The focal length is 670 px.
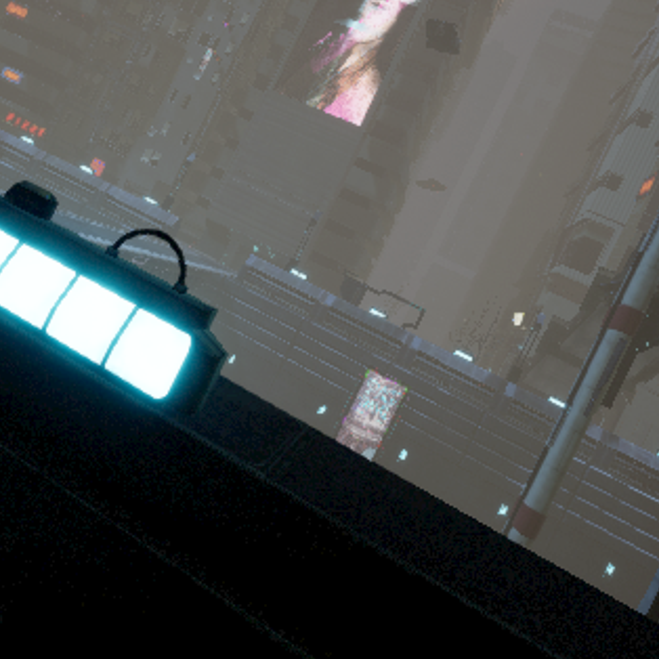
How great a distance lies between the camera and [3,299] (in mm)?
2495

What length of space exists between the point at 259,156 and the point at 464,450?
28283mm

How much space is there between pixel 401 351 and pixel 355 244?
16420mm

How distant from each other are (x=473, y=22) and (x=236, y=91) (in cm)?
2852

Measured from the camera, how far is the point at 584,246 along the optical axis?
6210 cm

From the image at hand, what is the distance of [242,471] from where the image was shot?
2.46m

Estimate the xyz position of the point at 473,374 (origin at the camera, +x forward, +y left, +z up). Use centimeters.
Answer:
(4399, -841, -243)

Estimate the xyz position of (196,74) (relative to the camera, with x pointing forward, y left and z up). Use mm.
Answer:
(57524, 12066, 23203)

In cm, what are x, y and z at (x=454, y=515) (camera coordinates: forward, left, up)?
(343, -54, -83)

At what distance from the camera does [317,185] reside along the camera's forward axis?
181 ft

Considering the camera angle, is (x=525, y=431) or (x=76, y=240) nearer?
(x=76, y=240)

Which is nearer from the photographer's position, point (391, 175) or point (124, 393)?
point (124, 393)

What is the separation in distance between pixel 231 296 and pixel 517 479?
66.1 ft

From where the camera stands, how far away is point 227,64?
57292 mm

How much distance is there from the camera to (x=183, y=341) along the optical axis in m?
2.47

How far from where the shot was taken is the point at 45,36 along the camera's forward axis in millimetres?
56287

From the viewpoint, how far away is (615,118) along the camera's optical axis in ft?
230

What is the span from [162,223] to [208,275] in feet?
18.3

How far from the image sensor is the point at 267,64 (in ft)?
192

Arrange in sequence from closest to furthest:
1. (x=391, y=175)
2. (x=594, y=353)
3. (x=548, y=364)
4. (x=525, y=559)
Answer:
(x=525, y=559), (x=594, y=353), (x=548, y=364), (x=391, y=175)

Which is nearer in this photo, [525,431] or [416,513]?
[416,513]

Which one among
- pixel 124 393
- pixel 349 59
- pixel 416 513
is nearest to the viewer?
pixel 124 393

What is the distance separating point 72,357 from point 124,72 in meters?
60.9
